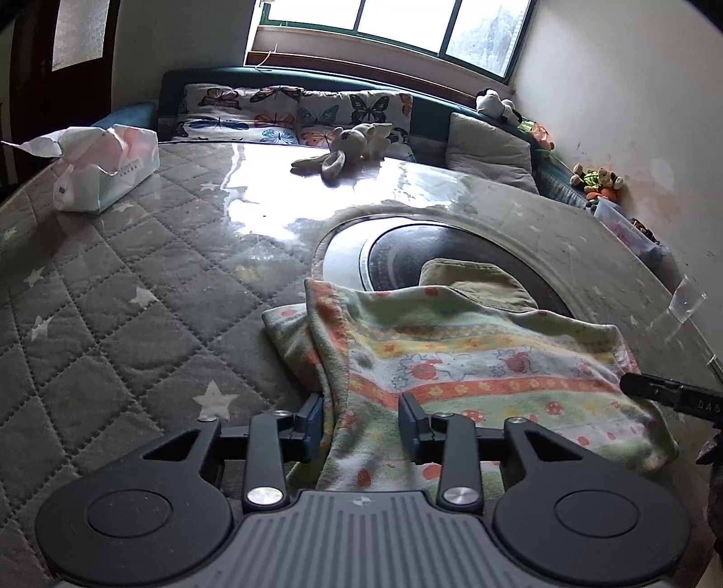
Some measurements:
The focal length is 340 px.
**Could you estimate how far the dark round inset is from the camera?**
31.2 cm

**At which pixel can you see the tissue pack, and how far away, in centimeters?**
(108,167), 24.0 cm

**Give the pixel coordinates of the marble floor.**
no marble floor visible

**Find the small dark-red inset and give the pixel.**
no small dark-red inset visible

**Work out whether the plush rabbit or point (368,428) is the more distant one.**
the plush rabbit

